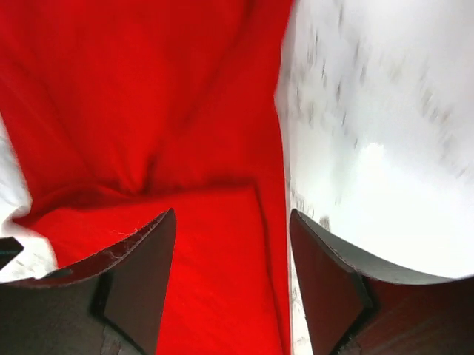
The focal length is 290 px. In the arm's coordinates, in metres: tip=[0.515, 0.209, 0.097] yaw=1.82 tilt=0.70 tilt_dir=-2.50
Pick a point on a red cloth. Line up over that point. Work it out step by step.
Red cloth: at (147, 112)
Going straight down, the gripper lands at: (260, 187)
Gap right in the picture ≈ -0.088 m
Gap up in the picture ≈ 0.053 m
Picture right, in the arm's axes = (cos(yaw), sin(yaw)) = (cos(1.82), sin(1.82)) = (-0.247, 0.969)
Picture up, in the arm's axes = (-sin(yaw), cos(yaw)) = (-0.969, -0.247)
Move = gap right × picture right + gap up × picture up = -0.088 × (-0.247, 0.969) + 0.053 × (-0.969, -0.247) = (-0.030, -0.098) m
Goal = tip + move = (0.515, 0.209) + (-0.030, -0.098) = (0.485, 0.111) m
Length of the move = √((-0.030)² + (-0.098)²) = 0.102 m
Lined up before moving (within 0.02 m)? 0.102 ≥ 0.02, so no
